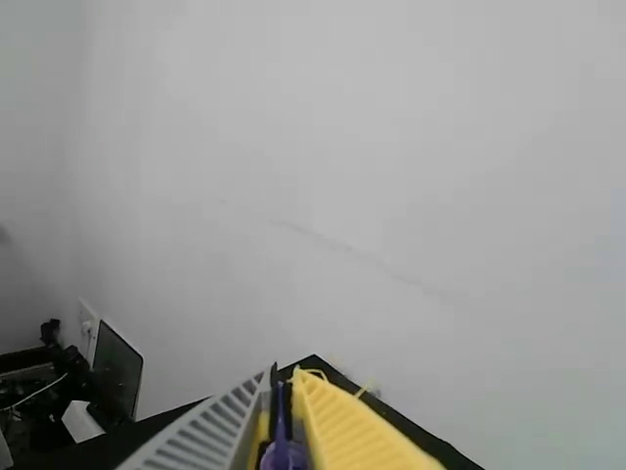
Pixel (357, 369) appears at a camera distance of 38cm.
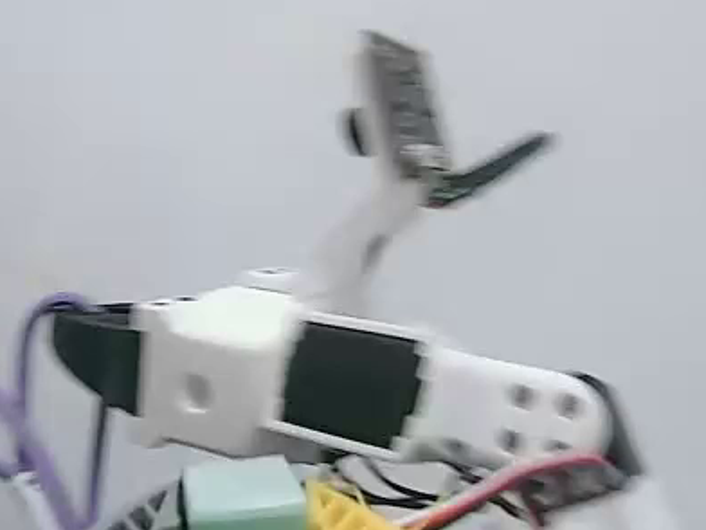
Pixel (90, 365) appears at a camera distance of 25cm.
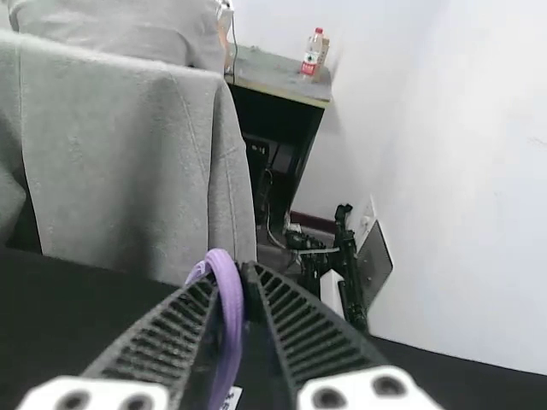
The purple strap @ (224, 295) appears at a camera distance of 12cm.
